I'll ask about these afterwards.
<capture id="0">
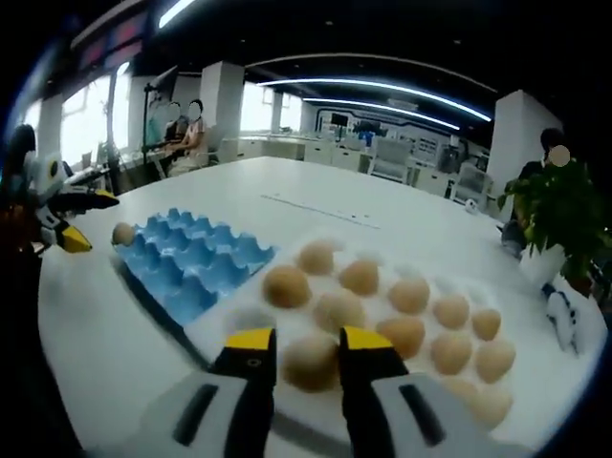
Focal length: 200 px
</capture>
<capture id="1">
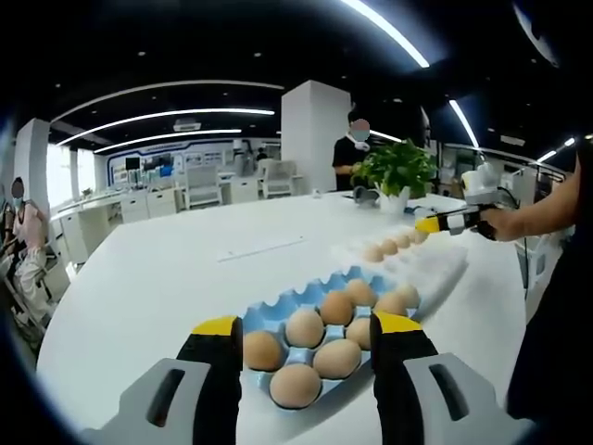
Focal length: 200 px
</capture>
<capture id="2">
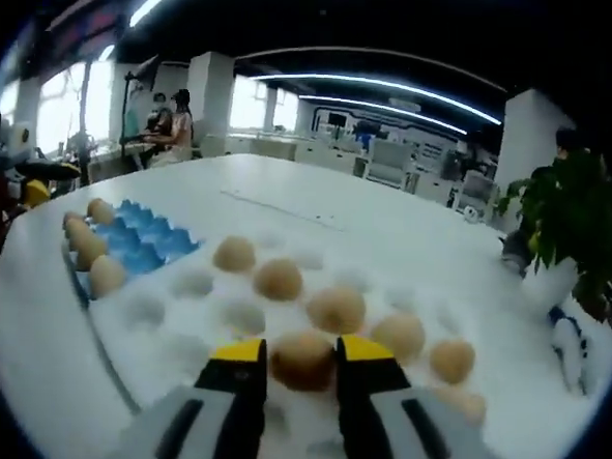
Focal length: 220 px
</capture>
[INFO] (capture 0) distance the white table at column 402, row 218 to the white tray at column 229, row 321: 44 centimeters
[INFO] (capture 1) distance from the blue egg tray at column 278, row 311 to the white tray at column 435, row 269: 30 centimeters
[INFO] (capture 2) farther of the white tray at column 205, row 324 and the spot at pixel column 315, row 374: the white tray at column 205, row 324
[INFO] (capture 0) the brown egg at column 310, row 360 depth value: 11 centimeters
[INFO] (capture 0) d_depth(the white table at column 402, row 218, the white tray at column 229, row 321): 32 centimeters
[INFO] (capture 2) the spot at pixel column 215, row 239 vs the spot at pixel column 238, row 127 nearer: the spot at pixel column 215, row 239
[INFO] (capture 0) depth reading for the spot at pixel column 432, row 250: 33 centimeters
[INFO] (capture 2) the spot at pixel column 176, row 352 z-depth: 10 centimeters
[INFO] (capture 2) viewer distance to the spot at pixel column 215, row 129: 386 centimeters
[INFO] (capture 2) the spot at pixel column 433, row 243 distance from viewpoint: 40 centimeters
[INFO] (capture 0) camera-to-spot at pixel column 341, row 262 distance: 22 centimeters
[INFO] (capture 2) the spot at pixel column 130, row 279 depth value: 14 centimeters
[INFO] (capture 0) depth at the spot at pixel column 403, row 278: 18 centimeters
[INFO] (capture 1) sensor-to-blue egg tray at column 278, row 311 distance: 24 centimeters
